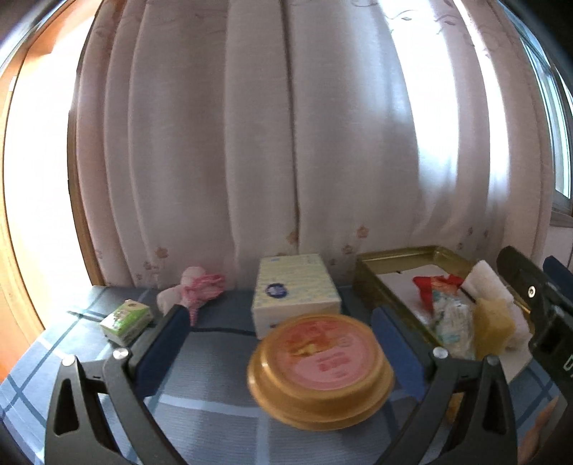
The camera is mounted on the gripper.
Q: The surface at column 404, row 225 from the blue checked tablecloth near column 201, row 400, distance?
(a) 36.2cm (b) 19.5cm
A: a
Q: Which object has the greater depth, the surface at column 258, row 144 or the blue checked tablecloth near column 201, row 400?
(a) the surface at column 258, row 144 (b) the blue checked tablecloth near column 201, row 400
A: a
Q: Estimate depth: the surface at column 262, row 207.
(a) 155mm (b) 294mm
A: b
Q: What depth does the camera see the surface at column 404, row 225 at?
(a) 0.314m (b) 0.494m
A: a
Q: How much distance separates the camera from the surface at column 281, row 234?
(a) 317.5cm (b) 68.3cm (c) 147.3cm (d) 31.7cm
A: d
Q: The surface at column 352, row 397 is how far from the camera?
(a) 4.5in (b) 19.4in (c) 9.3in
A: a
